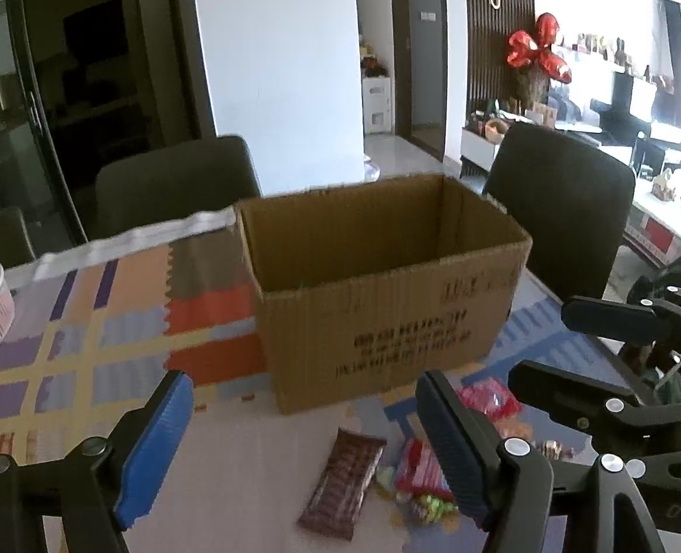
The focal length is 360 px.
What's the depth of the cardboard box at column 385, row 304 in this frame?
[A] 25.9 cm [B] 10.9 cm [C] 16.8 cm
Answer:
A
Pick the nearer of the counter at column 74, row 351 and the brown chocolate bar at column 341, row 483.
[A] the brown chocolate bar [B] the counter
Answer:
A
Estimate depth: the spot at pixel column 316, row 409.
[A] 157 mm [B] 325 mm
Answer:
B
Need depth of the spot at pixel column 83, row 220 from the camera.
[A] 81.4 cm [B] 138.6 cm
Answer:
B
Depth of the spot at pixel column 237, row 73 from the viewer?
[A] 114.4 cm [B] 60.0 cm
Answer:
A
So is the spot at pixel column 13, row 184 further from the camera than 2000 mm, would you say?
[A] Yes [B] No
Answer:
B
